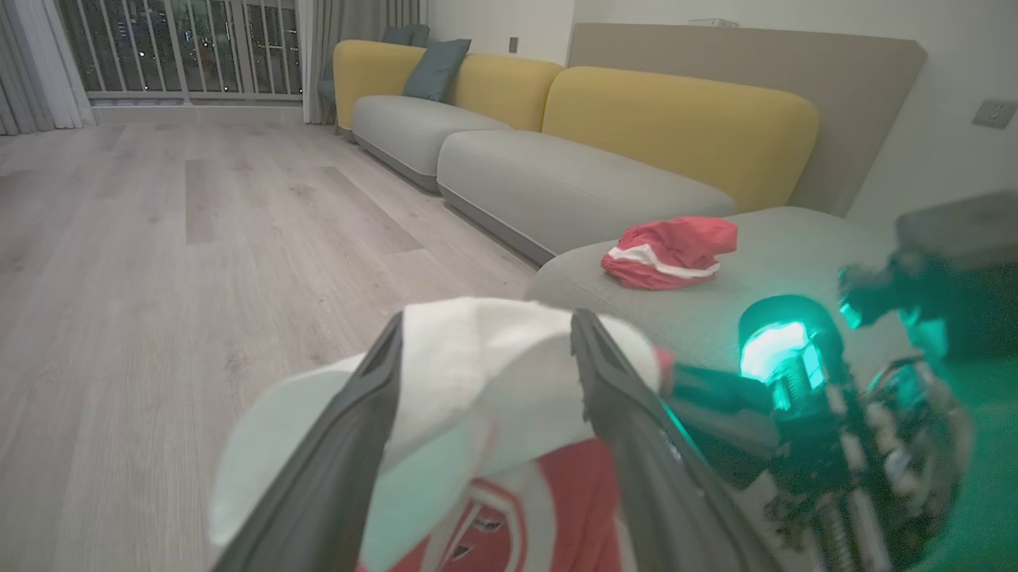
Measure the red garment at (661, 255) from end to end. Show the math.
Real size ≈ 20.0 cm
Opposite edges: (601, 265), (735, 243)
Size in the image = √((735 - 601)² + (265 - 243)²) = 136 px
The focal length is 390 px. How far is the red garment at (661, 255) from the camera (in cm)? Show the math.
Depth = focal length × real size / size in the image = 390 × 20.0 / 136 = 57.4 cm
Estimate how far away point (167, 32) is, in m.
2.998
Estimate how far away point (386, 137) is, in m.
2.272
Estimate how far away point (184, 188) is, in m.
1.798
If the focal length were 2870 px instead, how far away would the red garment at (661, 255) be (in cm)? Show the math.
Depth = focal length × real size / size in the image = 2870 × 20.0 / 136 = 422.1 cm
